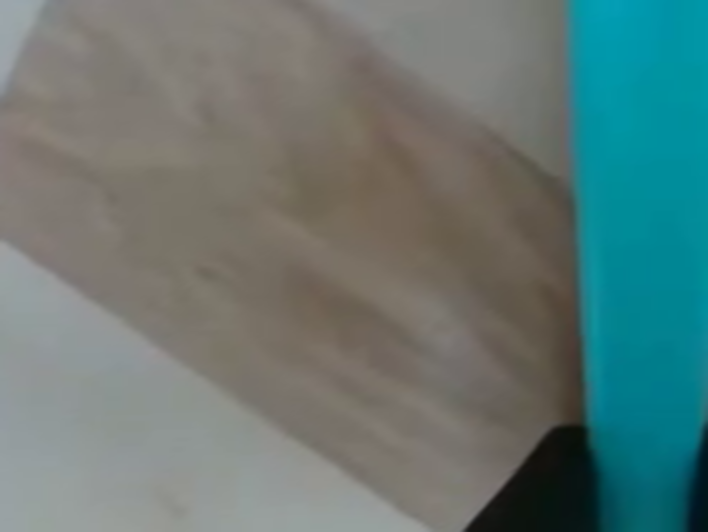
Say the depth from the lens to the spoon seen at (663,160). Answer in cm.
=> about 8.1 cm
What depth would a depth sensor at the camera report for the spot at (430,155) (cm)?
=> about 10.2 cm
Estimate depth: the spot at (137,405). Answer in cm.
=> about 12.4 cm
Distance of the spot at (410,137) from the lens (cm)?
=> about 10.3 cm
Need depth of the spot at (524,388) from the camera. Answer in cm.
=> about 10.7 cm
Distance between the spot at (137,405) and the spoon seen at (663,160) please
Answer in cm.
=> about 7.5 cm
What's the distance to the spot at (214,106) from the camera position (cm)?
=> about 10.8 cm
